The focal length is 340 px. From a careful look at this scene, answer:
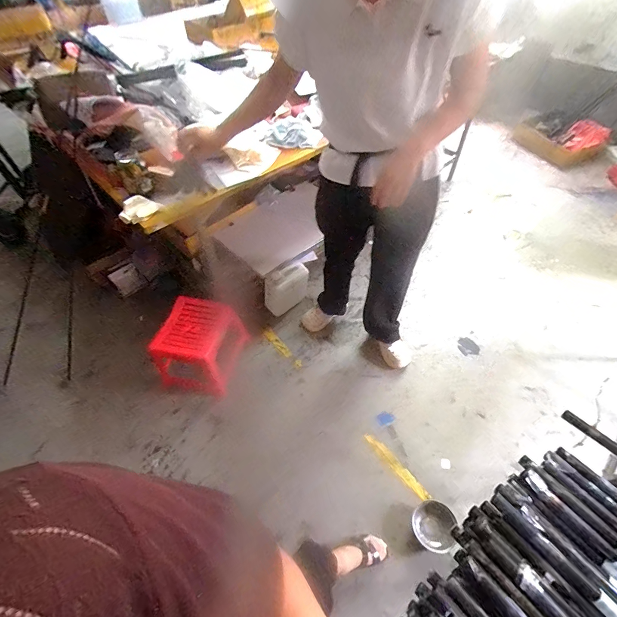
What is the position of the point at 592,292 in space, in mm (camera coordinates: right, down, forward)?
(1437, -79, 1709)

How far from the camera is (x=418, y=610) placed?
1.824 ft

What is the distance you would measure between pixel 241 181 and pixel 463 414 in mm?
1247

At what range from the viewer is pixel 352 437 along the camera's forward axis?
4.355 feet

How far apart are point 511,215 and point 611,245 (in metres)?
0.54

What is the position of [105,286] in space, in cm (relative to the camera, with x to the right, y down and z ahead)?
(-103.1, -11.0, 171.5)

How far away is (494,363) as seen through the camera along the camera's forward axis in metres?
1.52

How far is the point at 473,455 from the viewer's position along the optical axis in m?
1.28

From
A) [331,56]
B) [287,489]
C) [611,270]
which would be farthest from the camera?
[611,270]

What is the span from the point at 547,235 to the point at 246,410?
2.00 m

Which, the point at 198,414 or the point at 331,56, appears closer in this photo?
the point at 331,56

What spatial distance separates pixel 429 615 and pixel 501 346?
1.29 m

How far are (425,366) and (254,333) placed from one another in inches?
30.95

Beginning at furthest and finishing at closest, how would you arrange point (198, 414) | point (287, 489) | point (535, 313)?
point (535, 313) > point (198, 414) > point (287, 489)

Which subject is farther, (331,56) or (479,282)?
(479,282)

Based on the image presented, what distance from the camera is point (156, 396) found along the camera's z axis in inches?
55.94

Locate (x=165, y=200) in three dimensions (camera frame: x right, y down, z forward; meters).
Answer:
(-0.463, -0.351, 1.096)

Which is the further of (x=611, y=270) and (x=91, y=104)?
(x=611, y=270)

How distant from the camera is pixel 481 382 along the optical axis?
1.46 meters

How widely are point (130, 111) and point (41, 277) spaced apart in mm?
1066

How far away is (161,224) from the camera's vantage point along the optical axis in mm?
1041

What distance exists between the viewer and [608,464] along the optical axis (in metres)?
1.23

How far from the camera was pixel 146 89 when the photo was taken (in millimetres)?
1348
